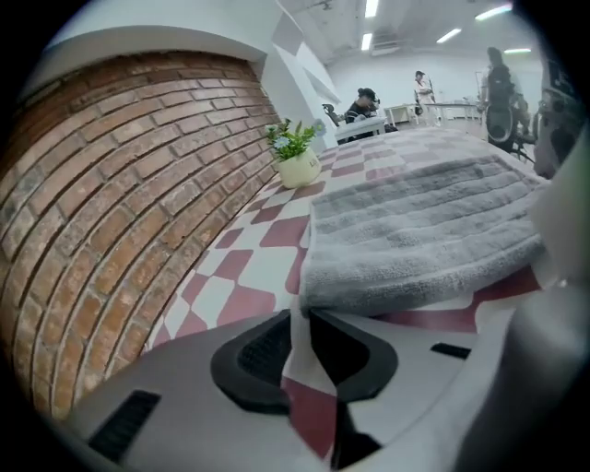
**Question:** Is pixel (341, 161) located more distant from the camera compared to pixel (192, 241)?
**Answer:** yes

**Question:** Is pixel (341, 208) less than 0.1 m away from where the picture was taken?
**Answer:** no

**Question:** Compute the depth of pixel (310, 121) in camera coordinates.
**Answer:** 0.691 m

**Question:** Judging by depth only, is pixel (316, 364) nearer to the viewer than pixel (296, 112)?
**Answer:** yes

**Question:** Is pixel (216, 192) less than 0.8 m from the camera?
**Answer:** yes

**Question:** Say how far pixel (316, 364) is from pixel (296, 112).
**Answer:** 1.042 m

